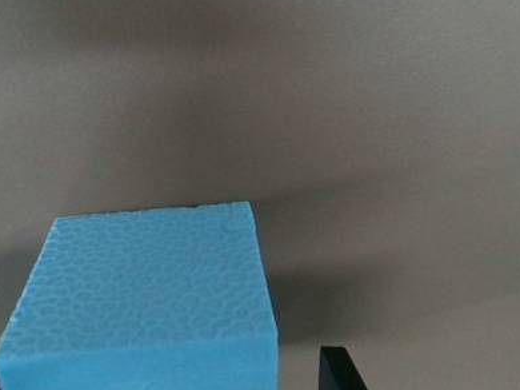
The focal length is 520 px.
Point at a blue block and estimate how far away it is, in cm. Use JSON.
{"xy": [136, 354], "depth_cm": 10.8}
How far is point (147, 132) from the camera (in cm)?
14.9
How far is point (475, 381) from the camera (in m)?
0.196
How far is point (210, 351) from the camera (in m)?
0.110
